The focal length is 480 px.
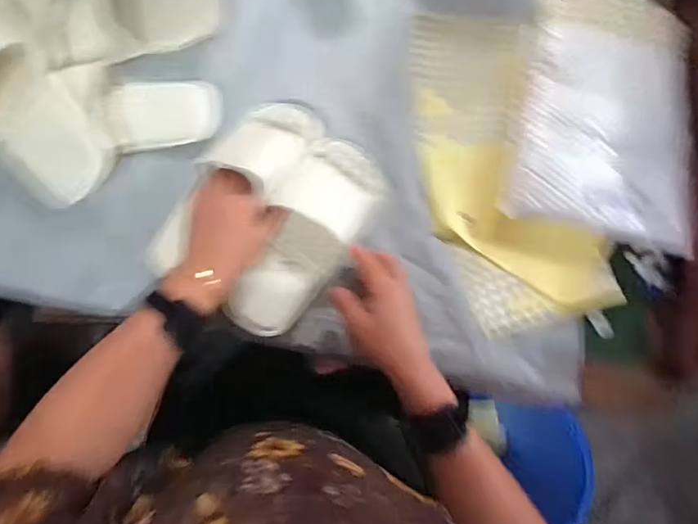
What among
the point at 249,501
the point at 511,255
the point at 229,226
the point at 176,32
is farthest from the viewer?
the point at 511,255

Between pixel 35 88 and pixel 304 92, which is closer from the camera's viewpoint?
pixel 35 88

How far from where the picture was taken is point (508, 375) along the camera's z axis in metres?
0.555

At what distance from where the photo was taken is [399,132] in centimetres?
58.0

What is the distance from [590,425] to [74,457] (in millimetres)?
1218

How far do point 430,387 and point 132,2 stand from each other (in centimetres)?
53.4

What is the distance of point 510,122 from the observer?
597mm

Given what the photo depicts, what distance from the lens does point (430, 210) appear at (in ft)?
1.870

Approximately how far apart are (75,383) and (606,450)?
4.059 ft

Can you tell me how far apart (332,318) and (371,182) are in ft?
0.542

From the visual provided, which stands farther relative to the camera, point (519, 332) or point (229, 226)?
point (519, 332)

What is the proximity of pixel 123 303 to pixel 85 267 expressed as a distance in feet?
0.191

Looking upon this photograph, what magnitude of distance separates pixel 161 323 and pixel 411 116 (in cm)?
37.3

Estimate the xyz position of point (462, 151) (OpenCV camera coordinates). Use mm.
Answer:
(130, -131, 567)

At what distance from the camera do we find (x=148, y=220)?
521 mm

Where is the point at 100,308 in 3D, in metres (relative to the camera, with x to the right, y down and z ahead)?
(-0.278, 0.050, 0.514)

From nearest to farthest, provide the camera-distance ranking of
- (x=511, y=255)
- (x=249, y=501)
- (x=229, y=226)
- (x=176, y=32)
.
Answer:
(x=249, y=501) → (x=229, y=226) → (x=176, y=32) → (x=511, y=255)

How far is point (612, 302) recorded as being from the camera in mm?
582

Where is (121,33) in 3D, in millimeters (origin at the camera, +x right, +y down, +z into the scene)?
(-269, -270, 529)

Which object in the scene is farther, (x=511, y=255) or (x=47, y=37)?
(x=511, y=255)

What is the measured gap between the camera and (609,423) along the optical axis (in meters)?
1.234

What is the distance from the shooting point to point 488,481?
0.459 metres

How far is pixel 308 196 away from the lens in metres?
0.530
